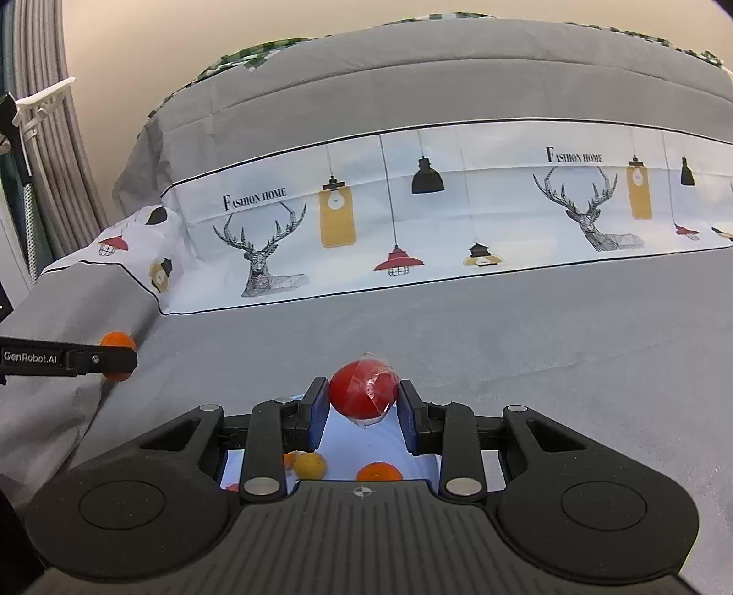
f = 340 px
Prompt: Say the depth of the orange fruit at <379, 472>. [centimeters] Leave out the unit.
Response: 23.5

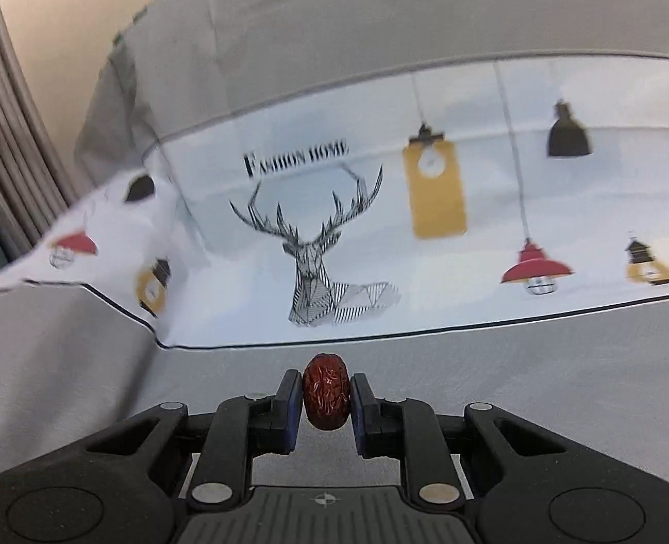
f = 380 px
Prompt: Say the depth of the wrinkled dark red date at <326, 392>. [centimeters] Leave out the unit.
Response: 13.2

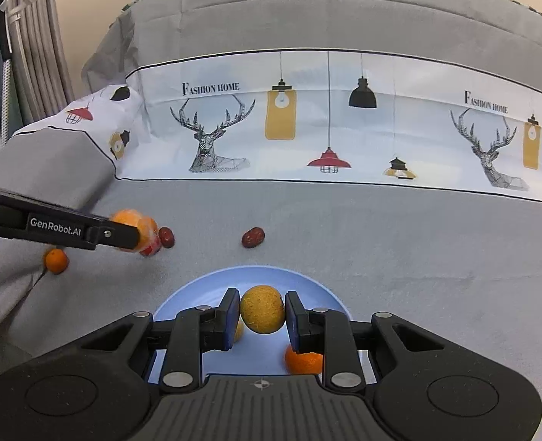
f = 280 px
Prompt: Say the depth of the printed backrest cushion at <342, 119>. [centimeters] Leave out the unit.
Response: 54.7

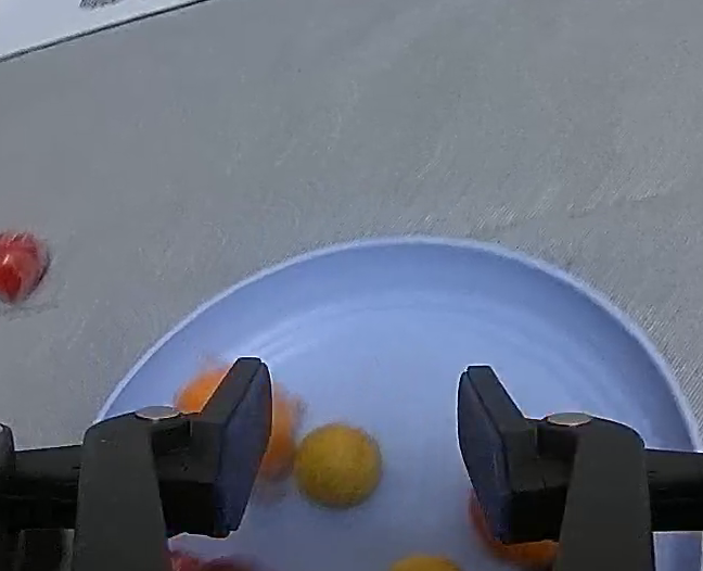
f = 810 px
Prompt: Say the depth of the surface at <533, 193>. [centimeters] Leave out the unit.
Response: 30.7

